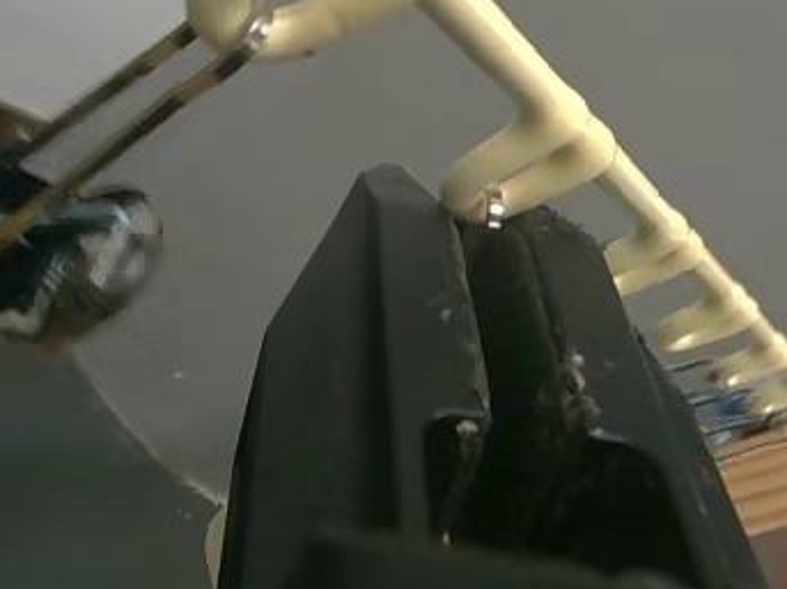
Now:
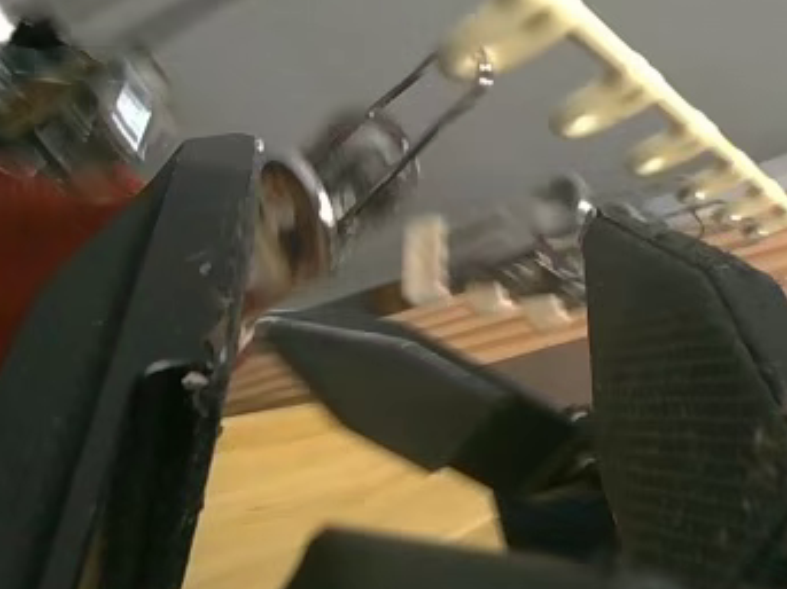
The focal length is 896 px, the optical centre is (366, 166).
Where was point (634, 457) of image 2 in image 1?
on the gripper
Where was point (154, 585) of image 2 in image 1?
on the gripper
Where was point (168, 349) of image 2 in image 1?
on the gripper
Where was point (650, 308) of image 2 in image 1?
on the gripper
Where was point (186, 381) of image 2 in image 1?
on the gripper
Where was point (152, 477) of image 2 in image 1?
on the gripper
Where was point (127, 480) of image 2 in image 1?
on the gripper
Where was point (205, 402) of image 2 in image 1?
on the gripper
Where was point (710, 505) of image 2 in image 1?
on the gripper
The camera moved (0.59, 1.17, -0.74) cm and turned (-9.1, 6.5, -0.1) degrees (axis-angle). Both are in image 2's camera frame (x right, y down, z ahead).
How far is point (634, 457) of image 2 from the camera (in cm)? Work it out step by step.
Match in image 1: it moves with the camera, so can't triangulate
Depth by eye ≈ 8.4 cm
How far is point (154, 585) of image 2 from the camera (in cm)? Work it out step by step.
Match in image 1: it moves with the camera, so can't triangulate
Depth by eye ≈ 6.7 cm
